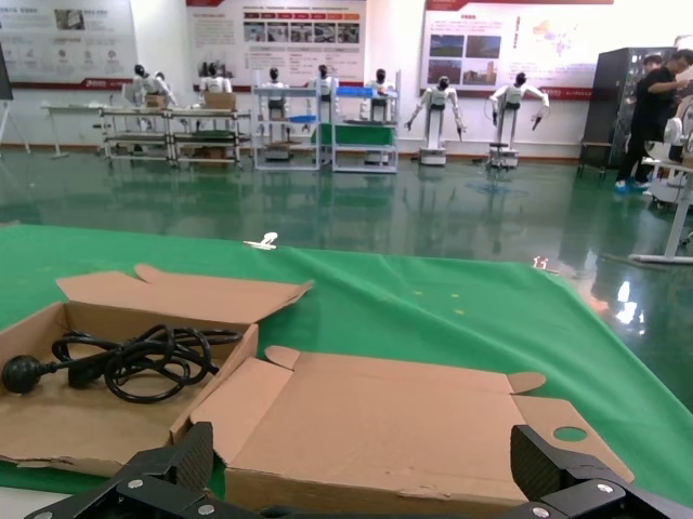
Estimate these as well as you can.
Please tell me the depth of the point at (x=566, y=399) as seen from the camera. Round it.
Roughly 0.4 m

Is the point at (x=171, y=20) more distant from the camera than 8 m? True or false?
False

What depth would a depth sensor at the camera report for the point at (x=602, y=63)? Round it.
Roughly 5.2 m

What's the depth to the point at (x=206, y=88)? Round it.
Roughly 5.1 m

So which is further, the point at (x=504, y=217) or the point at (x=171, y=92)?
The point at (x=171, y=92)

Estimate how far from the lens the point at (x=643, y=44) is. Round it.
Roughly 5.1 m

